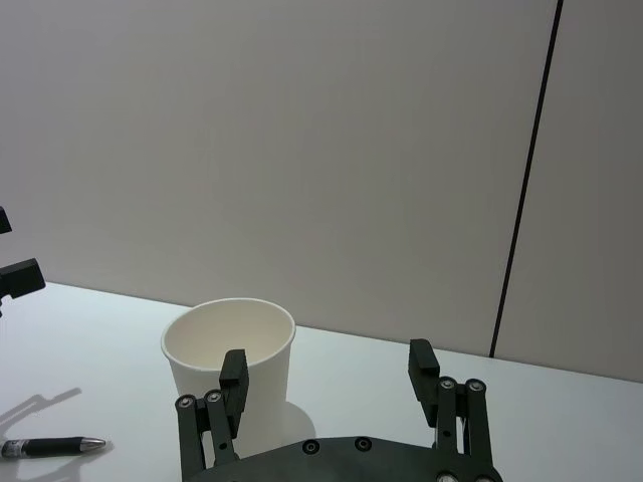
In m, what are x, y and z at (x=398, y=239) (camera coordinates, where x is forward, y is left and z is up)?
(0.417, -0.084, 0.002)

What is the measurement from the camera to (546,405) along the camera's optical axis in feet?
1.220

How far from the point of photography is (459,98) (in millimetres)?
357

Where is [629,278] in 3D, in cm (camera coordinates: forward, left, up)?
(36.7, -29.1, -3.5)

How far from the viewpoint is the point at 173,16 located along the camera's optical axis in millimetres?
402

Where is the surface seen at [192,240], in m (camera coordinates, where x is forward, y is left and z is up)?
(0.488, 0.156, 0.001)

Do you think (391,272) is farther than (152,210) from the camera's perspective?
No

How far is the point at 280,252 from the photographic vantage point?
461 mm

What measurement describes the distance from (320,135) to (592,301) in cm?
31.5

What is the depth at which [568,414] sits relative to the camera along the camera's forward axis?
0.364 m

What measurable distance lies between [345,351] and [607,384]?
0.270 meters

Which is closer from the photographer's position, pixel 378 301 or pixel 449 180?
pixel 449 180

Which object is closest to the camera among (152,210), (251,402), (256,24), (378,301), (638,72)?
(251,402)

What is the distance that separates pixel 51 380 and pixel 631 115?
572 mm

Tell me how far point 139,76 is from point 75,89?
0.090m

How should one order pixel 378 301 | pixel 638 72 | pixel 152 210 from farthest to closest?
1. pixel 152 210
2. pixel 378 301
3. pixel 638 72

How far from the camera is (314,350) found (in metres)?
0.438

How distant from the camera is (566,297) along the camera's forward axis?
1.277 ft

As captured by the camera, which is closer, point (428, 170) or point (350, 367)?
point (428, 170)

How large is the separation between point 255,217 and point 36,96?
31.0 cm

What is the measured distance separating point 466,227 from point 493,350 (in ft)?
0.477

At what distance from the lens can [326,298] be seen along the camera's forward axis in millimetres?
465

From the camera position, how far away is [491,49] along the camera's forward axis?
338 millimetres
